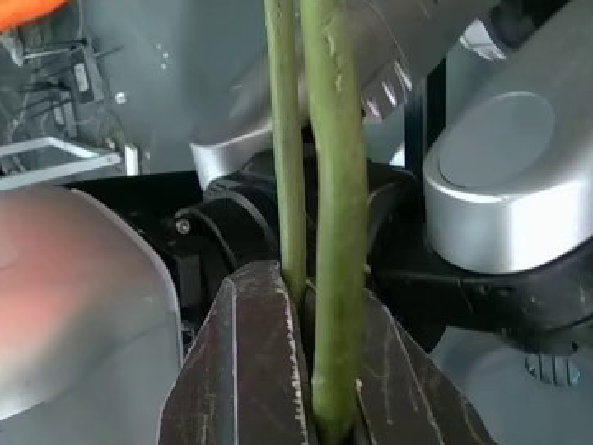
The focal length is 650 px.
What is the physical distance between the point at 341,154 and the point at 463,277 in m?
0.239

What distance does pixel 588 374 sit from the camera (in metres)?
0.562

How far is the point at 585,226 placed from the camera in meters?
0.263

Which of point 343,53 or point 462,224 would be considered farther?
point 462,224

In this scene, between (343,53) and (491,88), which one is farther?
(491,88)

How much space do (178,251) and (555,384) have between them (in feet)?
1.466

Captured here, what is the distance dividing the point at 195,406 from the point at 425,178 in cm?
23.2

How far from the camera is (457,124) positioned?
11.49 inches

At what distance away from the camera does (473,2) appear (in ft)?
1.856

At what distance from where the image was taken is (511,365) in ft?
2.020

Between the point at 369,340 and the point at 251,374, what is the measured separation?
0.048 ft

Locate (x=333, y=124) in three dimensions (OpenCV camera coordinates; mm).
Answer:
(3, -9, 60)

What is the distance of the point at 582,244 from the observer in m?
0.267

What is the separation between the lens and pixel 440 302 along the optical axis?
0.301 m

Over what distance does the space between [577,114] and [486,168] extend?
41mm

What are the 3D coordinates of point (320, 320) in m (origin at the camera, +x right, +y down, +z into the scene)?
(0.002, 0.010, 0.064)

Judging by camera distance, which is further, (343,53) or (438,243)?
(438,243)

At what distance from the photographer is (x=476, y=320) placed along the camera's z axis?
29.9cm

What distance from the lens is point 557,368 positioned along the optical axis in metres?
0.583

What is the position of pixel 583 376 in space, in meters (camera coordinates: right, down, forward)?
(0.244, 0.132, 0.566)

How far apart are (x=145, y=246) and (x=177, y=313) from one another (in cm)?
2.8
